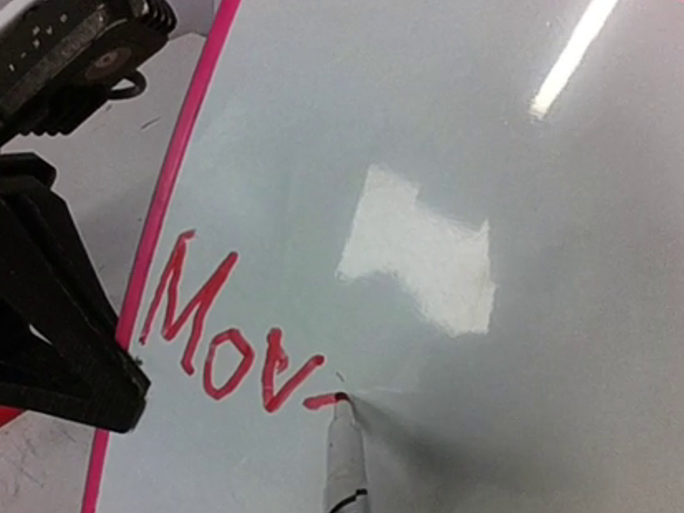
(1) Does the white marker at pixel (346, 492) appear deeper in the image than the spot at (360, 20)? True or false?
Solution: False
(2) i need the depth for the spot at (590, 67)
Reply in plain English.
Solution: Close to 4.7 inches.
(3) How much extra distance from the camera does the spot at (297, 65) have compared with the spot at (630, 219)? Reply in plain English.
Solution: The spot at (297, 65) is 1.0 inches farther back.
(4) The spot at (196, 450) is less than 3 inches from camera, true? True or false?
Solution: False
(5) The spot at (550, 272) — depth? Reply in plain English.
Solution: About 5.0 inches from the camera.
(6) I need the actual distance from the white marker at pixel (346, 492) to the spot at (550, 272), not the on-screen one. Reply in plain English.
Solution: Around 2.7 inches.
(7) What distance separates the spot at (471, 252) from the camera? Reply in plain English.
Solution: 5.2 inches.
